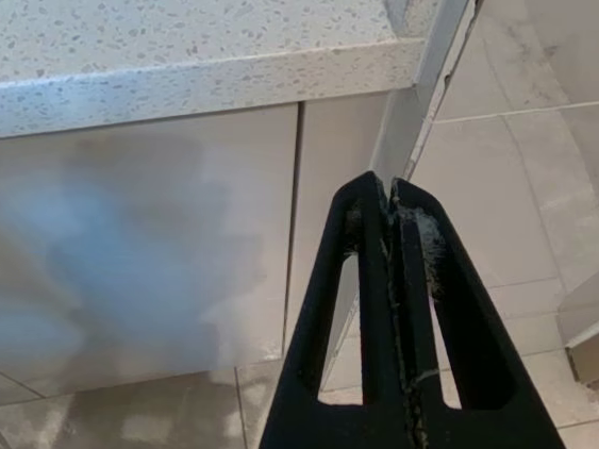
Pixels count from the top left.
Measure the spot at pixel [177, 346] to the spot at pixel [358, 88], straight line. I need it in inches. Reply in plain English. Measured point to point, the spot at pixel [177, 346] and the spot at pixel [358, 88] are 22.2 in apart.
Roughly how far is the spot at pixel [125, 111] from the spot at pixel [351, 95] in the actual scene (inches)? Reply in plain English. Between the spot at pixel [125, 111] and the spot at pixel [351, 95], the distance is 4.4 in.
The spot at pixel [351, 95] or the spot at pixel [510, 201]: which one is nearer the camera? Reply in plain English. Of the spot at pixel [351, 95] and the spot at pixel [510, 201], the lower depth value goes to the spot at pixel [351, 95].
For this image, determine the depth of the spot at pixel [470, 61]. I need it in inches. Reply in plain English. The distance from the camera to the spot at pixel [470, 61] is 11.3 in.
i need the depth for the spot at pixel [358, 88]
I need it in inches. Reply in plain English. In camera coordinates, the spot at pixel [358, 88] has a depth of 12.4 in.
